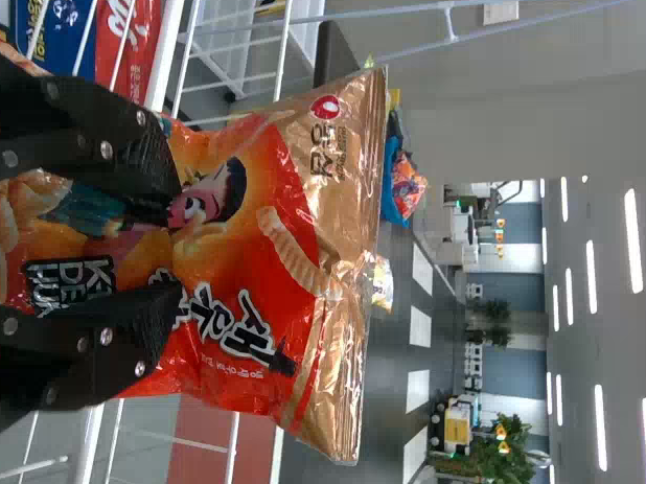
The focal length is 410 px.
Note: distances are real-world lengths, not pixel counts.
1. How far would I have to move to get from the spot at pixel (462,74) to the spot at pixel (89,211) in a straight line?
1574 mm.
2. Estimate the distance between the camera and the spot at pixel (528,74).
1395 mm.
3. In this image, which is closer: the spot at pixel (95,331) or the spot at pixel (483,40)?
The spot at pixel (95,331).
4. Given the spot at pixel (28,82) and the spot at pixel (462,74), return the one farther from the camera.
The spot at pixel (462,74).
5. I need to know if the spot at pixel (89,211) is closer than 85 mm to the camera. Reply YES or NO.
NO.
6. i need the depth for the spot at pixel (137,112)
142 mm.
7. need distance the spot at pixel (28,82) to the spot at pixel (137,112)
38 mm.
